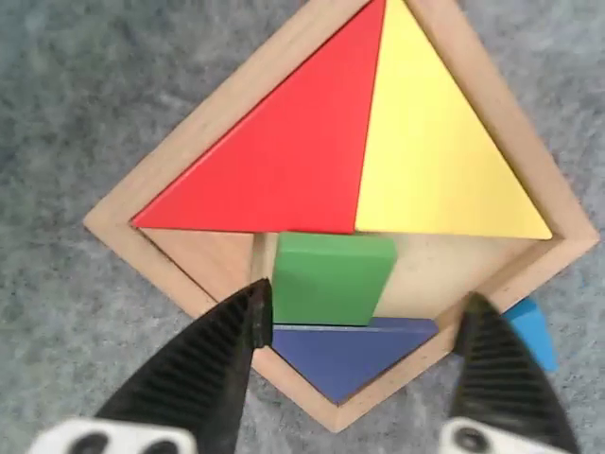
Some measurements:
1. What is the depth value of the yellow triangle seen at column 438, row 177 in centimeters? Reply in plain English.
Its depth is about 13.7 cm.
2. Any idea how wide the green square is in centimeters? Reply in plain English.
That'd be about 3.6 cm.
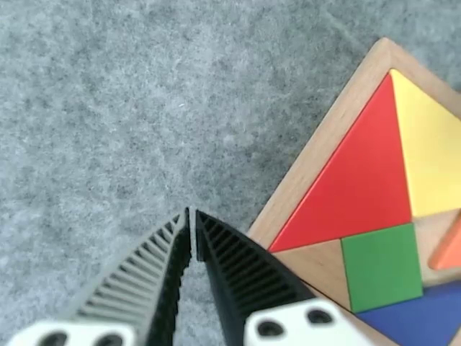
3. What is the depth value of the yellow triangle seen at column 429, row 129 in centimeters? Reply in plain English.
Its depth is about 14.8 cm.
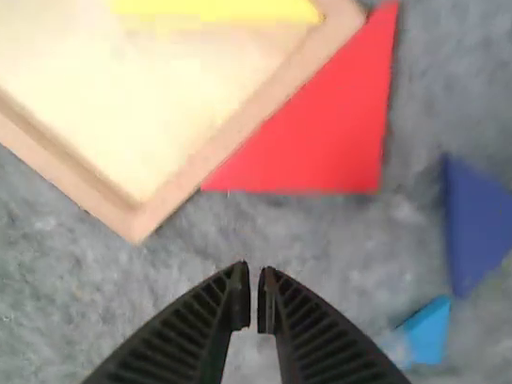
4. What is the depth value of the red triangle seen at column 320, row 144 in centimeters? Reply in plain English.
Its depth is about 16.2 cm.
